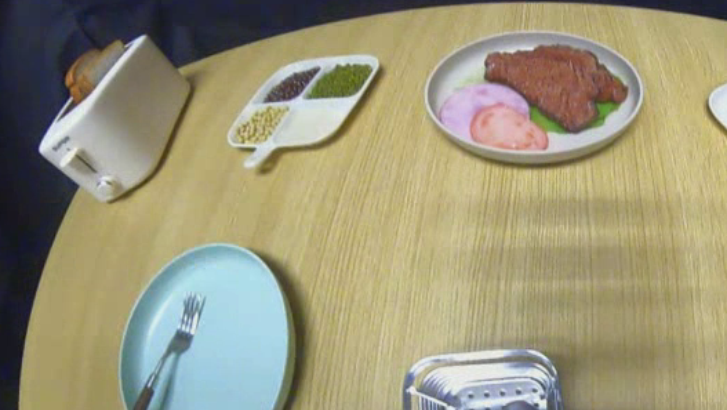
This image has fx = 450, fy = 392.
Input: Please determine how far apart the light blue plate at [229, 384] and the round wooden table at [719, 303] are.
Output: 15.6 inches
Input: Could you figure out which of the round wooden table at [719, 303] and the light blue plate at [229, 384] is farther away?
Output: the light blue plate
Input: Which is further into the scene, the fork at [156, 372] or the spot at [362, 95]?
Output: the spot at [362, 95]
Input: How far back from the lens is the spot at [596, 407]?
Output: 9.2 inches
